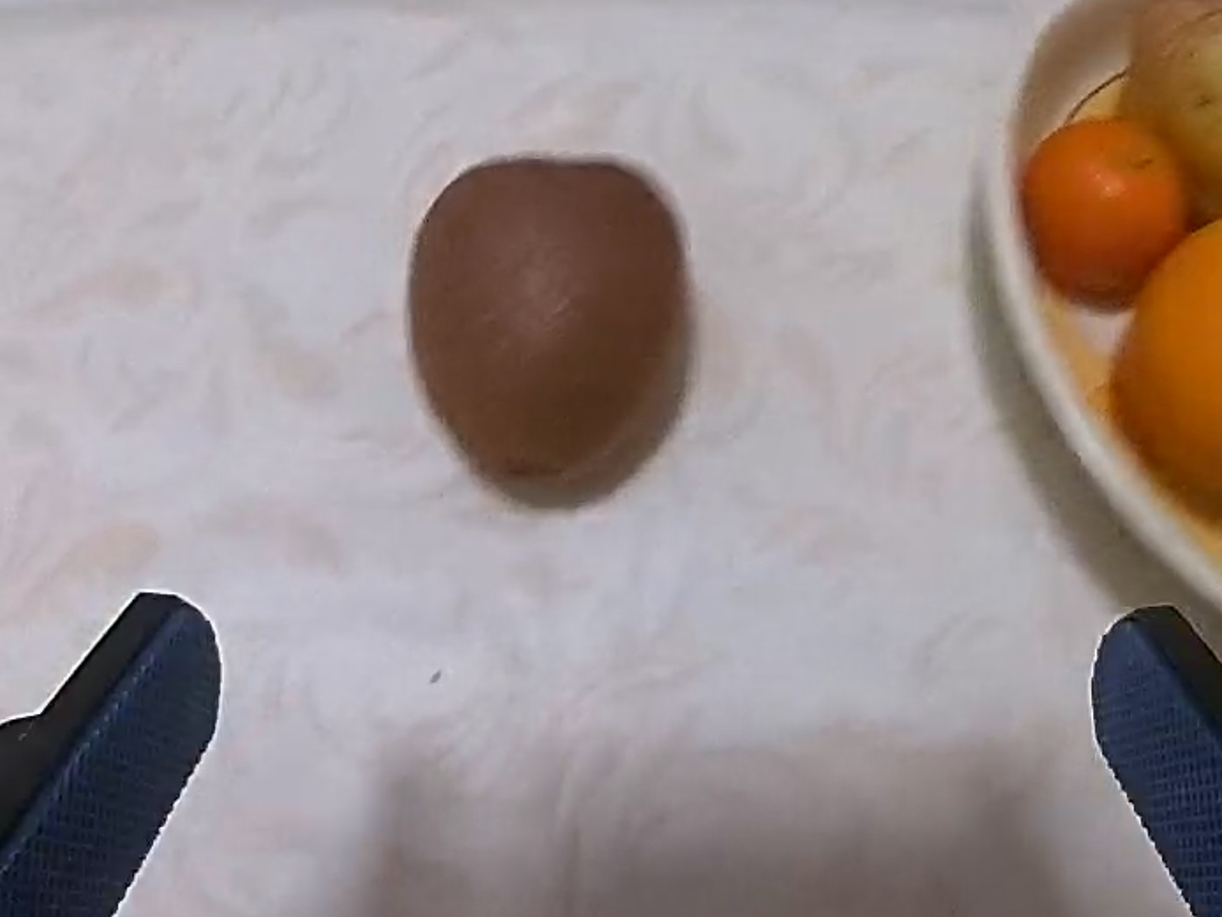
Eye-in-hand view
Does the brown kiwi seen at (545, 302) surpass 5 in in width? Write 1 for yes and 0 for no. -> 0
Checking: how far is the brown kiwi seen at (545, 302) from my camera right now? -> Close to 18.7 cm.
